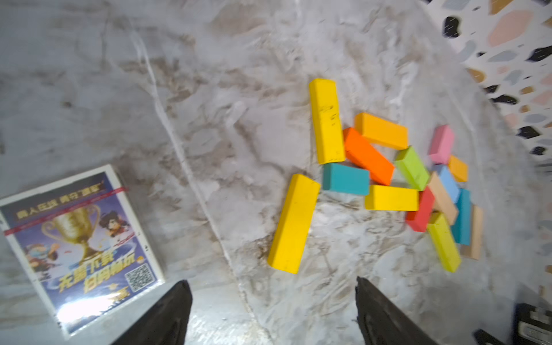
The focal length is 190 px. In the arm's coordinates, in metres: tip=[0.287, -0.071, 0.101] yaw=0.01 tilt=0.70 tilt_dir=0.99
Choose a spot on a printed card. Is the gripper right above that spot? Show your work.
Printed card: pixel (80, 247)
Where the gripper would land: (229, 247)
Error right in the picture ~ -0.100 m
Error up in the picture ~ 0.012 m
Picture right, in the arm's axes = (cos(yaw), sin(yaw)) = (cos(0.01), sin(0.01)) = (1.000, 0.010)
Picture up, in the arm's axes = (-sin(yaw), cos(yaw)) = (-0.010, 1.000)
Move = error right * picture right + error up * picture up = -0.100 * (1.000, 0.010) + 0.012 * (-0.010, 1.000) = (-0.100, 0.011) m
New position = tip + move = (0.287, -0.071) + (-0.100, 0.011) = (0.187, -0.060) m
Length of the move = sqrt((-0.100)**2 + 0.011**2) = 0.101 m
Lined up (within 0.02 m)? 0.101 >= 0.02, so no
